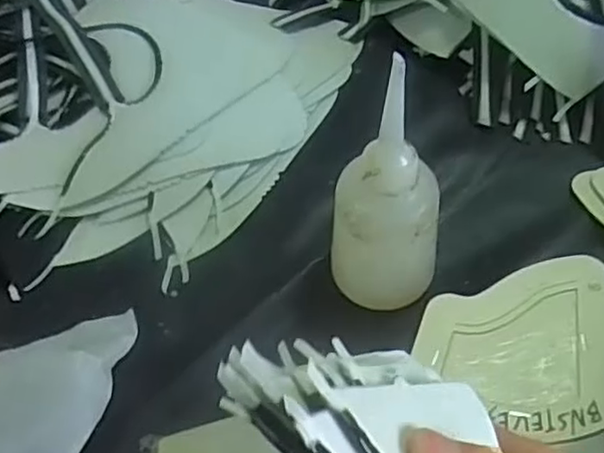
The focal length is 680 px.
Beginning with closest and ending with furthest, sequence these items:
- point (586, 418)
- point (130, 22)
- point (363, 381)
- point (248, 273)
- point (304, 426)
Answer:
point (304, 426) → point (363, 381) → point (586, 418) → point (248, 273) → point (130, 22)

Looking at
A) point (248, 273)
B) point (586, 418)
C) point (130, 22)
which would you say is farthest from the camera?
point (130, 22)

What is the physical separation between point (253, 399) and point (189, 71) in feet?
1.147

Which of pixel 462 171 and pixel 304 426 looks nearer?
pixel 304 426

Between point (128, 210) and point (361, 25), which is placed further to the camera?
point (361, 25)

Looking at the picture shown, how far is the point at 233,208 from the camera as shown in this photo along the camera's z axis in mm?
477

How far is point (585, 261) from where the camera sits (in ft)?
1.367

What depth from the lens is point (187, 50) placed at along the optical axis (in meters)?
0.526

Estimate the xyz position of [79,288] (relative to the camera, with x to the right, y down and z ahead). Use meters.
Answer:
(-0.146, 0.041, 0.453)

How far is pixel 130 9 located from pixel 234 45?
0.318ft

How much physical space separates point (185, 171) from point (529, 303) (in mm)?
244

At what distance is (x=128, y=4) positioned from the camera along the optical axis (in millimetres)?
567

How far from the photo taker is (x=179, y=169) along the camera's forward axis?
0.479m

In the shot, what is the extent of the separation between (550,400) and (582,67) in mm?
239

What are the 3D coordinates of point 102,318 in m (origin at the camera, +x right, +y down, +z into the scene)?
(-0.127, 0.059, 0.436)

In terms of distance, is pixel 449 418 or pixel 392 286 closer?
pixel 449 418

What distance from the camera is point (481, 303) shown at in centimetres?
40.5

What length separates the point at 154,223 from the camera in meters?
0.470

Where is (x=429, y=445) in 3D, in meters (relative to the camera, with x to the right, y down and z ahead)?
(0.040, 0.069, 0.213)

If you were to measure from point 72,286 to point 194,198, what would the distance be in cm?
10.0

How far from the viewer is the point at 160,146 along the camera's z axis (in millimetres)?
484

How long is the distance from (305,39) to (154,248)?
218 millimetres

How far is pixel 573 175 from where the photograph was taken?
0.476 meters
